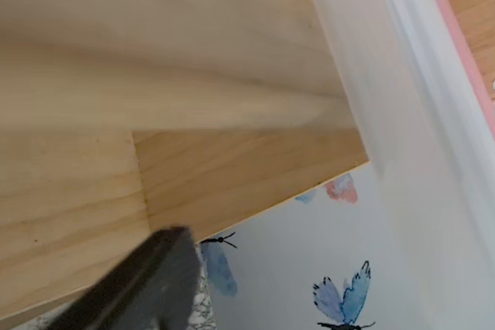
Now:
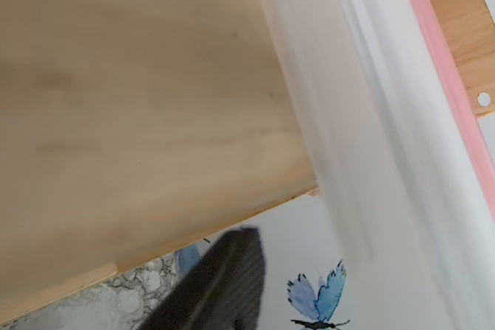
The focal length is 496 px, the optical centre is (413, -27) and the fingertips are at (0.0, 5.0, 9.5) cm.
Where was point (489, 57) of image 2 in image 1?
out of view
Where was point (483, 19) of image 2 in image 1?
out of view
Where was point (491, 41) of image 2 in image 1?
out of view
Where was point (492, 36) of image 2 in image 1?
out of view
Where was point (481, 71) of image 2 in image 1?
out of view
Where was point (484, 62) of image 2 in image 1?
out of view
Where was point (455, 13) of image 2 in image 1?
[469, 3]
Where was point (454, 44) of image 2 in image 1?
[467, 28]
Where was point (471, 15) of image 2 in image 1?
[483, 4]
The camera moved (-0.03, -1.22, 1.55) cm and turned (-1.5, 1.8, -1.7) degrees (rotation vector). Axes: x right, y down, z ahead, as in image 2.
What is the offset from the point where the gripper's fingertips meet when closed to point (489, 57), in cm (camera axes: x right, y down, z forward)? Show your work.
In image 1: out of view, so can't triangulate
Estimated depth ≈ 29.4 cm
Right of the camera ≈ 4.5 cm
Down from the camera ≈ 4.7 cm
Offset = (right, down, depth) - fingertips = (4.5, 4.7, 29.4) - (0.0, 5.0, 9.5) = (4.5, -0.3, 19.9) cm
Is that point where the fingertips would close? no
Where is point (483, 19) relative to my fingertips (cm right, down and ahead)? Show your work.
In image 1: out of view, so can't triangulate
Estimated depth ≈ 30.0 cm
Right of the camera ≈ 4.2 cm
Down from the camera ≈ 2.6 cm
Offset = (right, down, depth) - fingertips = (4.2, 2.6, 30.0) - (0.0, 5.0, 9.5) = (4.2, -2.4, 20.5) cm
Is that point where the fingertips would close? no
